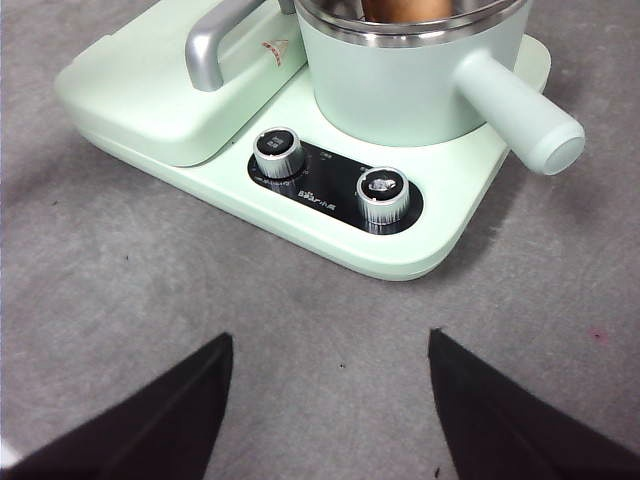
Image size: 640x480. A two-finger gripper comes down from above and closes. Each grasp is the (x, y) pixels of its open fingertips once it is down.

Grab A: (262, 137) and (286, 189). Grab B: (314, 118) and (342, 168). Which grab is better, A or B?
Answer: A

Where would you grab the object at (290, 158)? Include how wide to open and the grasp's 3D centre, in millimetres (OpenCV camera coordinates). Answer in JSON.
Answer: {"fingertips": [[242, 139], [320, 185]], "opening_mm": 80, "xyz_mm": [-35, -56, 323]}

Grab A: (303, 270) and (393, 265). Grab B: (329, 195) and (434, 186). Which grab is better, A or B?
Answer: B

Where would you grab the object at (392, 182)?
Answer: [[341, 202], [424, 197]]

